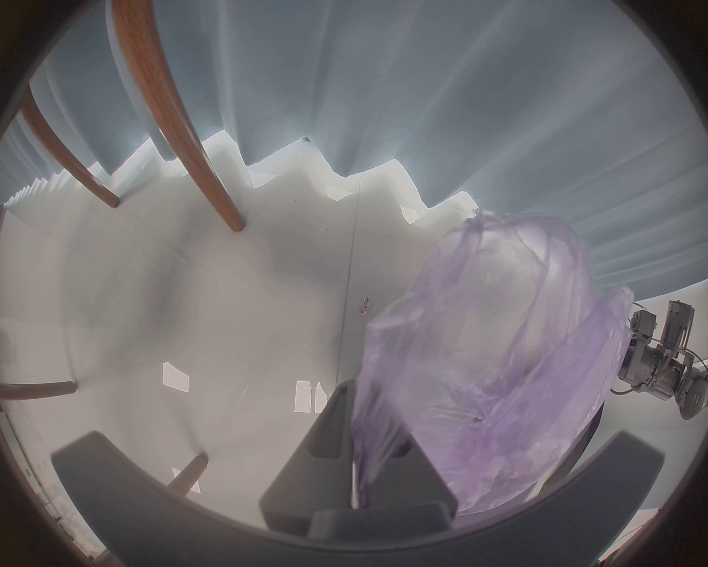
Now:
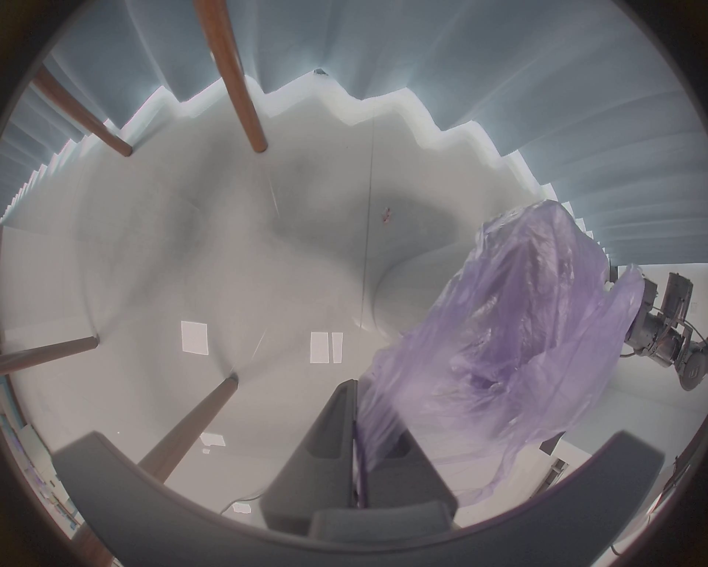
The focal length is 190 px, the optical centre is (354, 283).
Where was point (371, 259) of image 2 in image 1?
[347, 352]
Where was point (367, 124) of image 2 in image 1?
[352, 200]
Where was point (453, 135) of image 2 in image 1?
[441, 209]
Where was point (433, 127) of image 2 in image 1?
[420, 204]
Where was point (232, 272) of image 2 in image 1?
[203, 356]
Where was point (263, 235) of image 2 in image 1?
[236, 321]
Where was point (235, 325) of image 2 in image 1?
[205, 406]
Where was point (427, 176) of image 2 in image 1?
[412, 257]
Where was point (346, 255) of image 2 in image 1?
[320, 348]
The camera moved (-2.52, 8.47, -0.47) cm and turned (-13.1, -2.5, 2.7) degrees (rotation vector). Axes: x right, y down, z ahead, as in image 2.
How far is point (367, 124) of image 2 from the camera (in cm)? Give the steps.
In image 1: (352, 200)
Lens distortion: too large to triangulate
Estimated depth ≈ 33.0 cm
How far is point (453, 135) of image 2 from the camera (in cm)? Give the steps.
In image 1: (441, 209)
Lens distortion: too large to triangulate
Estimated depth ≈ 38.2 cm
